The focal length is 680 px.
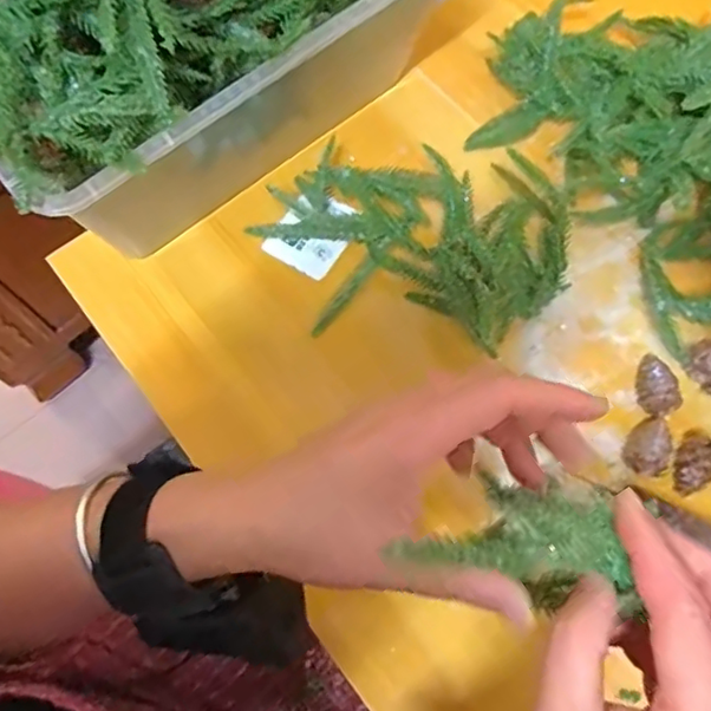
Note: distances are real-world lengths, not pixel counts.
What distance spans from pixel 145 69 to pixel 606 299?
0.30 m

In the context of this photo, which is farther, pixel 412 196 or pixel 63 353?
pixel 63 353

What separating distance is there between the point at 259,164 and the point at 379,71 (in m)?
0.10

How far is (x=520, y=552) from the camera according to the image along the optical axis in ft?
0.81

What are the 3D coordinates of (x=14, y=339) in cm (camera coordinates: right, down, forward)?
(-41.5, -1.9, 83.1)

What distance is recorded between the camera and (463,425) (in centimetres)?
23.8

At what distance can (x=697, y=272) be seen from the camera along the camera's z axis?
1.450ft

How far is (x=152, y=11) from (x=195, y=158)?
137 mm

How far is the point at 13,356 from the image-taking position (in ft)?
2.79

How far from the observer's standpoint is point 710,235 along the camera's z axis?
1.461 feet

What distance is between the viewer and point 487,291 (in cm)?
38.2

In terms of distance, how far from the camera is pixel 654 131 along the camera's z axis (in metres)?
0.44

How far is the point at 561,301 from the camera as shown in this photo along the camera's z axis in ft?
1.44

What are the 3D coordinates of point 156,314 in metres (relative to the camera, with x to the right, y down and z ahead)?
(-0.134, -0.027, 0.459)

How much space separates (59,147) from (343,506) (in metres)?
0.21

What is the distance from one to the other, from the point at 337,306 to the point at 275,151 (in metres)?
0.12

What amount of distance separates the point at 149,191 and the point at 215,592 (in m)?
0.27

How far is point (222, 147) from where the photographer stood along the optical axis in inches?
17.55

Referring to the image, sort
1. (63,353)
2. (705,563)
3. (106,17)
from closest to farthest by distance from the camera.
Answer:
1. (705,563)
2. (106,17)
3. (63,353)

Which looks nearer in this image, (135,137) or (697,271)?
(135,137)

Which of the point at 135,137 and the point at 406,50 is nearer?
the point at 135,137

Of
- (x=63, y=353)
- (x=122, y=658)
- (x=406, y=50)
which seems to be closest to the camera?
(x=122, y=658)

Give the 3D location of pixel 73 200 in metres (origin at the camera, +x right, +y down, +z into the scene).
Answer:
(-0.132, -0.073, 0.320)
